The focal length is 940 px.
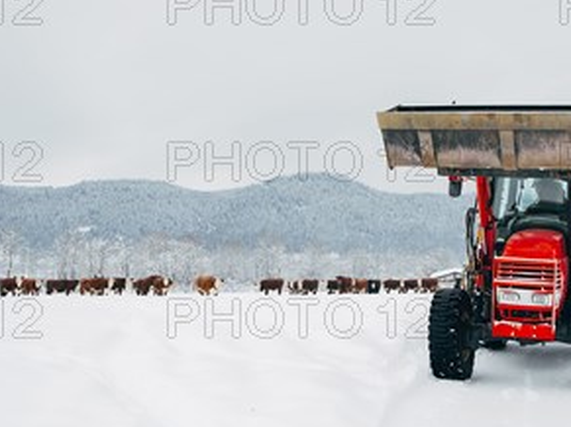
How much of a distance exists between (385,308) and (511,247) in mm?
6796

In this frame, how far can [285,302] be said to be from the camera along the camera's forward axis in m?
17.4

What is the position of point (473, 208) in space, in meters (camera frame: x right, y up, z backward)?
(2.39, 0.06, -11.81)

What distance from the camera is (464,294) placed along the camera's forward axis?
11.1 m

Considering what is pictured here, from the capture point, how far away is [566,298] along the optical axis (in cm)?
1078

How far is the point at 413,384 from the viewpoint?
1037cm

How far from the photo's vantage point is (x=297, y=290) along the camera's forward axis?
3388 cm

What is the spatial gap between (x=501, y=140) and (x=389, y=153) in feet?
4.47

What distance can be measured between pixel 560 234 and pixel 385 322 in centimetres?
441

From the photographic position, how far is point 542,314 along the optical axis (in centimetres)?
1054

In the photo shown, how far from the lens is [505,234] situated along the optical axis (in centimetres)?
1126

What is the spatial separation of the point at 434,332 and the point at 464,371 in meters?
0.58

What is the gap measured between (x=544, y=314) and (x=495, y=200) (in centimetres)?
168

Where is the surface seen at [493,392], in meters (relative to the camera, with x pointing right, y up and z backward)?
(2.23, -1.93, -9.96)

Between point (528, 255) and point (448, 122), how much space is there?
1.78 metres

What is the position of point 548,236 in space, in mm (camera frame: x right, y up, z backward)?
(3095, -266, -10900)

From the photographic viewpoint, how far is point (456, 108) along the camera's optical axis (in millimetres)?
10455

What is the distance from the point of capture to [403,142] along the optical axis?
10811 mm

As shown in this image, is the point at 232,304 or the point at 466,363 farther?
the point at 232,304
